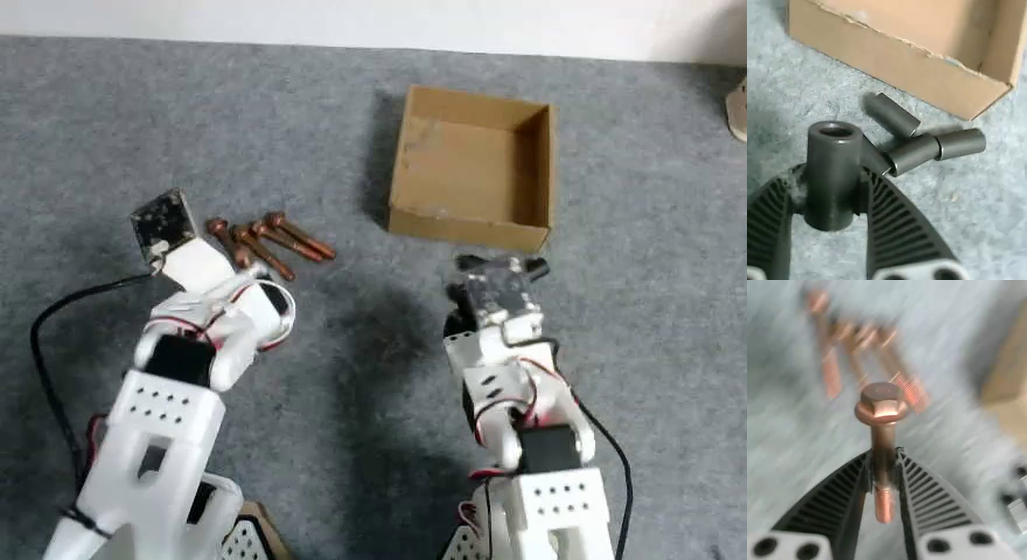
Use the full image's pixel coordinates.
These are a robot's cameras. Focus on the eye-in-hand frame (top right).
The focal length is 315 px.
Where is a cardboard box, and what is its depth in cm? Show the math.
Position in the image: (895, 63)
Endpoints: (788, 32), (1026, 32)
Size in the image = 1026 - 788 = 238 px
Actual size ~ 16.6 cm
Depth = focal length * actual size / size in the image = 315 * 16.6 / 238 = 22.0 cm
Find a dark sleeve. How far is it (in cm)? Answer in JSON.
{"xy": [832, 154], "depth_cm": 10.0}
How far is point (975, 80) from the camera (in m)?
0.189
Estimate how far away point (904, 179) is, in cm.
20.8
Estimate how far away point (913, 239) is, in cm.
8.6
